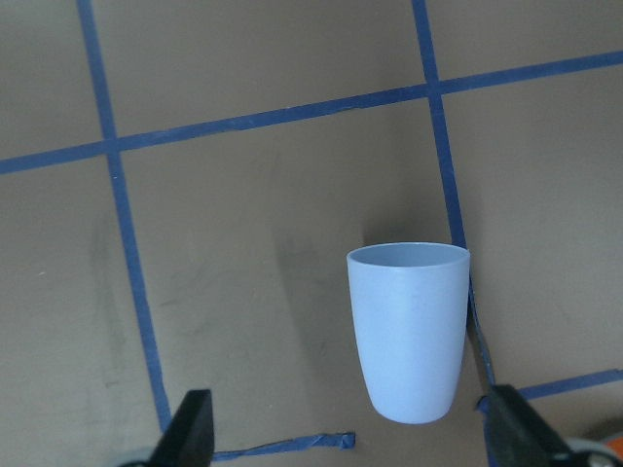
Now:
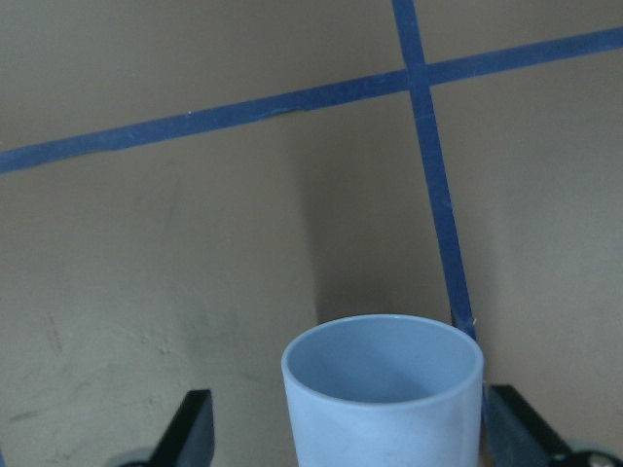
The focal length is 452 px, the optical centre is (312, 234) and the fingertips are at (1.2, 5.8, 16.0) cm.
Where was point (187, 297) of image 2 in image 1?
[280, 228]
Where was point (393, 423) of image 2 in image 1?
[415, 277]
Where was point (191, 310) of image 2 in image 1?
[282, 237]
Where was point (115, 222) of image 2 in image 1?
[237, 178]
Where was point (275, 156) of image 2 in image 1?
[341, 137]
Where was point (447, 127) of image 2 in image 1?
[452, 121]
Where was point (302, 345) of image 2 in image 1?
[357, 256]
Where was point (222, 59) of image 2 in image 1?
[310, 74]
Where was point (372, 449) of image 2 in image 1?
[403, 294]
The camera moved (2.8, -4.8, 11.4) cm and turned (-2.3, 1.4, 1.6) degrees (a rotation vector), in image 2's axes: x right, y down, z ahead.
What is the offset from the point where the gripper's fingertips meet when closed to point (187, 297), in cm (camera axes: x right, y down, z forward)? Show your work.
In image 1: (280, 228)
Lens distortion: small
Without the rotation = (280, 228) rotated by (2.3, -1.4, -1.6) degrees = (268, 211)
Shift in y = 211 − 297 = -86 px
Pixels from centre = 211 − 234 = -23 px
Depth = (focal length × move down − pixels from centre × move ahead) / shift = (452 × (-4.8) − (-23) × 11.4) / (-86) = (-2169.6 − (-262.2)) / (-86) = -1907.4 / (-86) = 22.2 cm
Right of the camera = (x − centre x) × depth / focal length = (187 − 312) × 22.2 / 452 = -6.1 cm
Down from the camera = (y − centre y) × depth / focal length = (297 − 234) × 22.2 / 452 = 3.1 cm
Offset = (right, down, depth) − fingertips = (-6.1, 3.1, 22.2) − (1.2, 5.8, 16.0) = (-7.3, -2.7, 6.2) cm
Is that point where the fingertips would close? no
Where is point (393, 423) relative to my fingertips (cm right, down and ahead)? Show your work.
In image 1: (415, 277)
Lens distortion: small
Without the rotation = (415, 277) rotated by (2.3, -1.4, -1.6) degrees = (404, 256)
Shift in y = 256 − 423 = -167 px
Pixels from centre = 256 − 234 = 22 px
Depth = (focal length × move down − pixels from centre × move ahead) / shift = (452 × (-4.8) − 22 × 11.4) / (-167) = (-2169.6 − 250.8) / (-167) = -2420.4 / (-167) = 14.5 cm
Right of the camera = (x − centre x) × depth / focal length = (393 − 312) × 14.5 / 452 = 2.6 cm
Down from the camera = (y − centre y) × depth / focal length = (423 − 234) × 14.5 / 452 = 6.1 cm
Offset = (right, down, depth) − fingertips = (2.6, 6.1, 14.5) − (1.2, 5.8, 16.0) = (1.4, 0.3, -1.5) cm
Is that point where the fingertips would close? yes
